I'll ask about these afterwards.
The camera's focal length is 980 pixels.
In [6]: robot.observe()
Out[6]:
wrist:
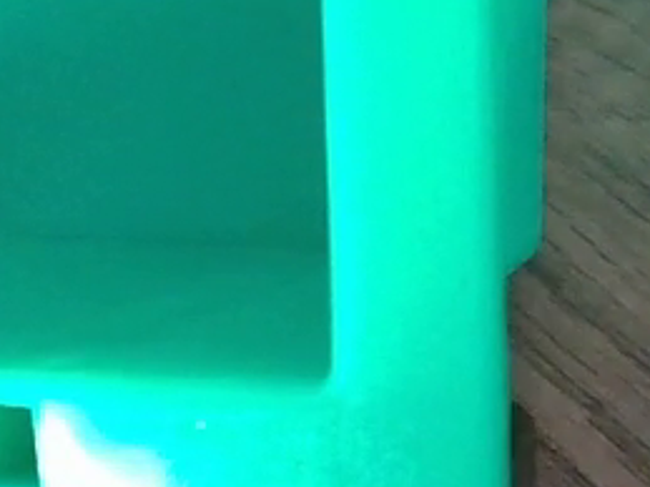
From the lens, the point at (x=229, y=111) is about 6 in away.
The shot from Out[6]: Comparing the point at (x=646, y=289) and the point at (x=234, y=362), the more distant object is the point at (x=646, y=289).
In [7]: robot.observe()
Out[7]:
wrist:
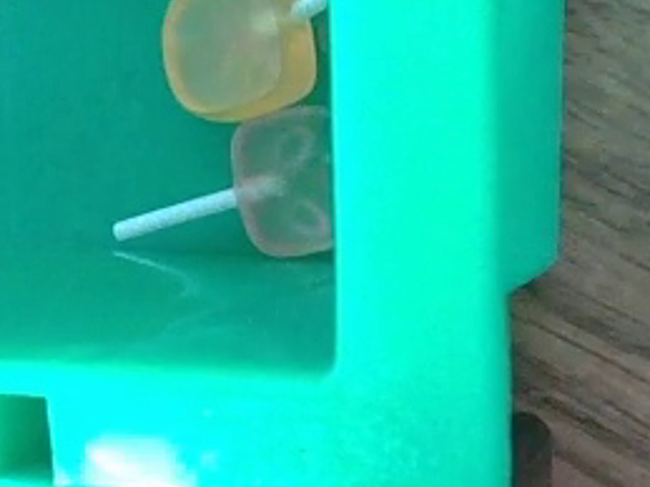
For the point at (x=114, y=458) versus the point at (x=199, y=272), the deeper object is the point at (x=199, y=272).
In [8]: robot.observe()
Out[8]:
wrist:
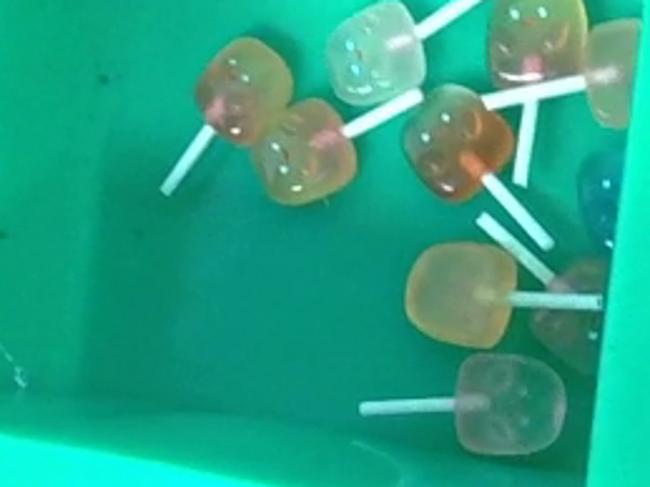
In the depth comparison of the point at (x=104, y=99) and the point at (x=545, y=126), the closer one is the point at (x=545, y=126).
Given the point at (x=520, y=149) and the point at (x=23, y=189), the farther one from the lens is the point at (x=23, y=189).
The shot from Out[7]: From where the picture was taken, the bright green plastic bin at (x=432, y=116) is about 3 in away.
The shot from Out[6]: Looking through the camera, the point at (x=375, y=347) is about 3 in away.
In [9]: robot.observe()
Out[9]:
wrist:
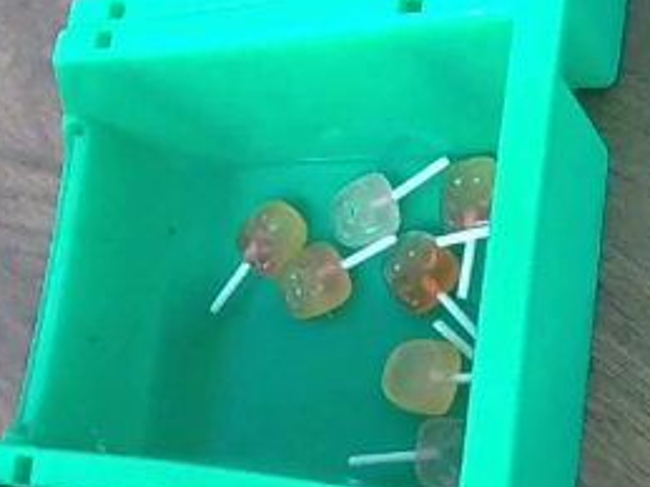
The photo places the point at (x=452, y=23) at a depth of 9 in.
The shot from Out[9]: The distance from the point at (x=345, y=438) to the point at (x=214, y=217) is 4 in.
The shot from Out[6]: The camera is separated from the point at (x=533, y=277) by 5 in.
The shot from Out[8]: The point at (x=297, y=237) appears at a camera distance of 9 in.
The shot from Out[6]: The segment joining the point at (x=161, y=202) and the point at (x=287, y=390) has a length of 3 in.
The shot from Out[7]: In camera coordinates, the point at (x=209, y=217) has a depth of 6 in.
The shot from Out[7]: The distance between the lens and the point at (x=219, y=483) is 3 in.
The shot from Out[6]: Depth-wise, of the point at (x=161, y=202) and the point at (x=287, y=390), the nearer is the point at (x=287, y=390).
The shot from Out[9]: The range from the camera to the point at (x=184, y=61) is 10 in.
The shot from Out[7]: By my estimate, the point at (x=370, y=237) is 3 in from the camera.
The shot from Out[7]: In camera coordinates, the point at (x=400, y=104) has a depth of 3 in.
